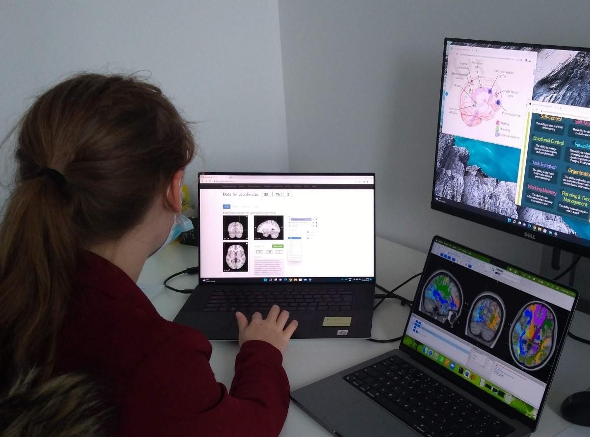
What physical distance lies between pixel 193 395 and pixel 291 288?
1.83 feet

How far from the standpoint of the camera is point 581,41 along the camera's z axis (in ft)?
3.54

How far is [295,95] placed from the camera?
6.24ft

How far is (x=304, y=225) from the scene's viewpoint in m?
1.30

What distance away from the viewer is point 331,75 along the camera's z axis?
1718 millimetres

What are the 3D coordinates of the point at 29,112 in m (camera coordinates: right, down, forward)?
(-0.37, -0.15, 0.81)

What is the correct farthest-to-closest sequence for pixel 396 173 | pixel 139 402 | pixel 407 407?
pixel 396 173 > pixel 407 407 > pixel 139 402

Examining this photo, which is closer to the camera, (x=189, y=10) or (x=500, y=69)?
(x=500, y=69)

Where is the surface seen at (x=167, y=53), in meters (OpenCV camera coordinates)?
(-0.37, -0.47, 1.67)

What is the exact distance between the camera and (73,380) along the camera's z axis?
2.11ft

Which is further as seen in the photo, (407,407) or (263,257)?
(263,257)

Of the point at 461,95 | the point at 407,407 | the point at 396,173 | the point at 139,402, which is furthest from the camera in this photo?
the point at 396,173

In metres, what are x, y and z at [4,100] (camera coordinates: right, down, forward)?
(-0.71, -0.29, 1.43)

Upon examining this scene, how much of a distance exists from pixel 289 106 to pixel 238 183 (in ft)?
2.32

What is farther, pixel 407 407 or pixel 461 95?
pixel 461 95

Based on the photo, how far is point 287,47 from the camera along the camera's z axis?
1876 mm

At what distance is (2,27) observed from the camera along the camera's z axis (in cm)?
138

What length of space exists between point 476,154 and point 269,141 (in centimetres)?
96

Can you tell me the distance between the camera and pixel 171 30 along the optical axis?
5.45ft

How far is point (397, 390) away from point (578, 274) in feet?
1.69

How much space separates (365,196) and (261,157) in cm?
73

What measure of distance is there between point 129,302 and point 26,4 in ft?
3.22

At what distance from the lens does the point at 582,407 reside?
844 millimetres
